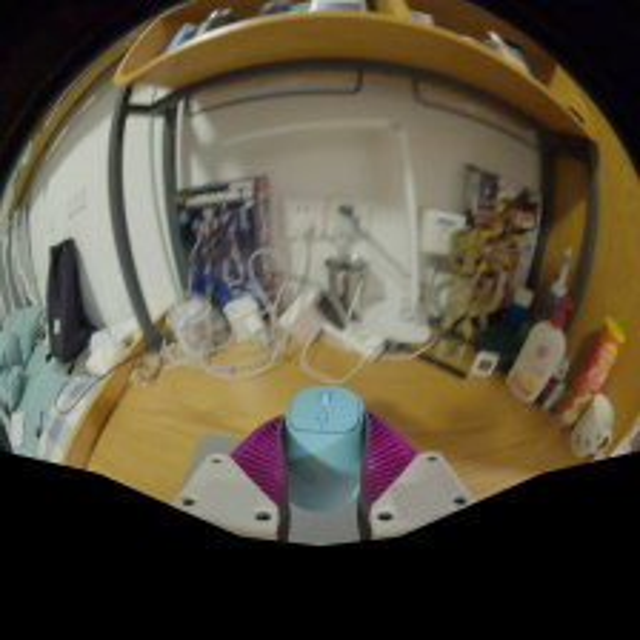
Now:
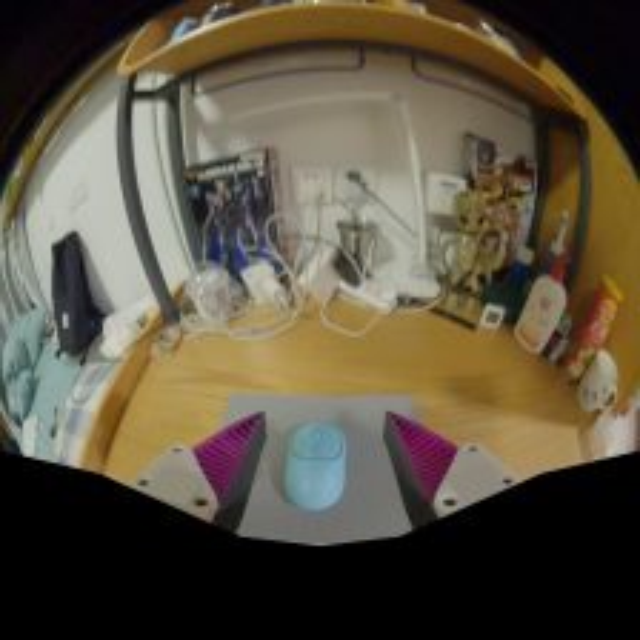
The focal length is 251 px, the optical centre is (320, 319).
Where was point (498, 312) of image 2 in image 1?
[491, 360]
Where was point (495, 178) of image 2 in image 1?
[496, 215]
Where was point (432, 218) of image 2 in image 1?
[427, 258]
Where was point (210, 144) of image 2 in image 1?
[203, 167]
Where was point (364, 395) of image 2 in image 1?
hidden
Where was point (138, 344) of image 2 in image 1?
[119, 367]
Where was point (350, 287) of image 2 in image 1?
[334, 329]
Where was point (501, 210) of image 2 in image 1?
[500, 249]
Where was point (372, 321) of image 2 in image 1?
[355, 368]
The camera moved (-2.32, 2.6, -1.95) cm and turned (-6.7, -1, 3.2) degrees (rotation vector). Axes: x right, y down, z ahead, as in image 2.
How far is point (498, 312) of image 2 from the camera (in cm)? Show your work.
Same point in image 1: (491, 360)
Lens distortion: too large to triangulate
Depth by eye: about 39.4 cm
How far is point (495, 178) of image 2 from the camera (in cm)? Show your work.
Same point in image 1: (496, 215)
Lens distortion: too large to triangulate
Depth by eye: about 35.8 cm
